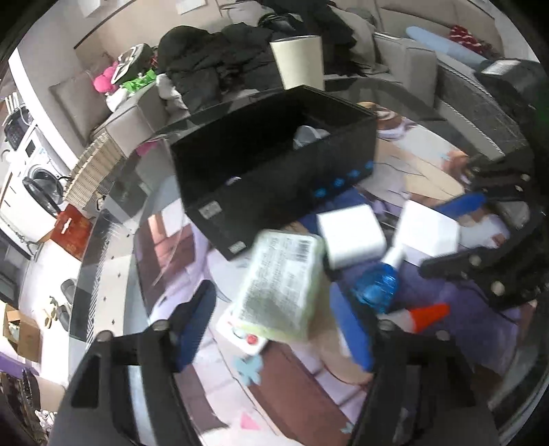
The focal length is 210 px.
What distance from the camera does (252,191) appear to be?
0.471 feet

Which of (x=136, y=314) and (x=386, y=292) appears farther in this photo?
(x=136, y=314)

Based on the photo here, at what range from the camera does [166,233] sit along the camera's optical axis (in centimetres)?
22.6

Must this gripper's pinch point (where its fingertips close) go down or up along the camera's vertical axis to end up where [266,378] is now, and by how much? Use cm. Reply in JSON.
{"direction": "down", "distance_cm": 7.4}

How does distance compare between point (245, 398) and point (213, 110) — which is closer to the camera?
point (245, 398)

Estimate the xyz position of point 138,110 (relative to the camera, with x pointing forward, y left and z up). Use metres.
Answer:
(0.545, 0.476, 0.416)

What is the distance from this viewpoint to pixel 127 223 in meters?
0.27

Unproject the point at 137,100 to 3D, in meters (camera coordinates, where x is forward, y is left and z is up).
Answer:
(0.541, 0.496, 0.467)

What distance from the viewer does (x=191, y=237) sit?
0.702ft

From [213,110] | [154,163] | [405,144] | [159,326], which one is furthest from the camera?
[213,110]

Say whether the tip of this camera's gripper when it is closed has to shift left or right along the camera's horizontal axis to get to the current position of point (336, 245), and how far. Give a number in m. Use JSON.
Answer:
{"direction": "right", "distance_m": 0.045}

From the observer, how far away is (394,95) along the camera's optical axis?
0.33 metres

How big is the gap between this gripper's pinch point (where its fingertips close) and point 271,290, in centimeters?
0.9

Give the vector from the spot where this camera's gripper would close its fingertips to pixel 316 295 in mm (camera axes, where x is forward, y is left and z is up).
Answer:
(23, -34, -16)

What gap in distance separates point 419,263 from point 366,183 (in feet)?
0.34

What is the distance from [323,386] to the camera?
11.3 centimetres

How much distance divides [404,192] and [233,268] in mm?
186

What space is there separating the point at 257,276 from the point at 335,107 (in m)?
0.18

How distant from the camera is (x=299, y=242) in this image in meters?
0.15

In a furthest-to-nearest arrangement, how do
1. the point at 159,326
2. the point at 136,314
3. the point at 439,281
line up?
the point at 136,314, the point at 439,281, the point at 159,326

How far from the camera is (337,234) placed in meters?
0.15

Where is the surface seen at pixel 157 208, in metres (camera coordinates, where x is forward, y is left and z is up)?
(0.262, 0.161, 0.028)

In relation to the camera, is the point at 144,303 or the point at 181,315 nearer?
the point at 181,315

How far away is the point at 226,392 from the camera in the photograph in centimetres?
12.1

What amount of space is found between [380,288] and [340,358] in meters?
0.06

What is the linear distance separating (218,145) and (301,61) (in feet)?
0.69

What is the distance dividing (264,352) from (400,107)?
1.431 feet
